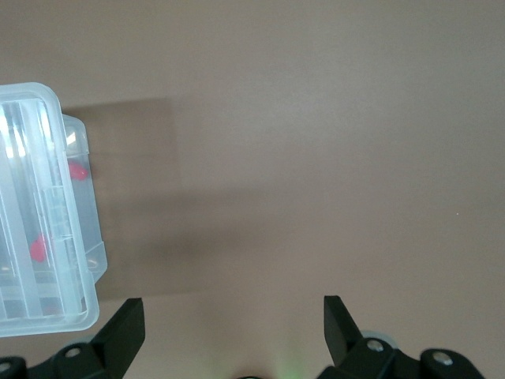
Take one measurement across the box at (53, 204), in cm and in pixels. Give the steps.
Real span ~ 39.0 cm
Opposite edges: (53, 92), (53, 332)
Apparent span = 332 - 92 = 240 px
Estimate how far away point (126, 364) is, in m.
0.129
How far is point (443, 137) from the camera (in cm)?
61.3
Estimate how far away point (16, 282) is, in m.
0.512
